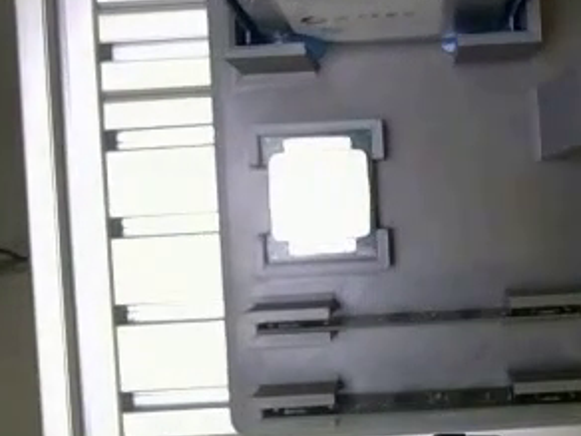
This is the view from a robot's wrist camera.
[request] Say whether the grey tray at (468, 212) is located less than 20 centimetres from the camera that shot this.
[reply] No
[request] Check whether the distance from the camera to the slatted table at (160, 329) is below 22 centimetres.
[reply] No
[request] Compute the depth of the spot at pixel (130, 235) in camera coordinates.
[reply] About 37.2 centimetres
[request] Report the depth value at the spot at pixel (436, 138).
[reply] About 34.0 centimetres
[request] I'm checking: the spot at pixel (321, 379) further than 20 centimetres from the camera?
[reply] Yes
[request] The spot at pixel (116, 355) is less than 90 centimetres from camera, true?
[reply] Yes
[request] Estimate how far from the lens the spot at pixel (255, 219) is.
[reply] About 35.2 centimetres
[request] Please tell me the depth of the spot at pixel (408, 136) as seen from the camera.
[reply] About 34.2 centimetres
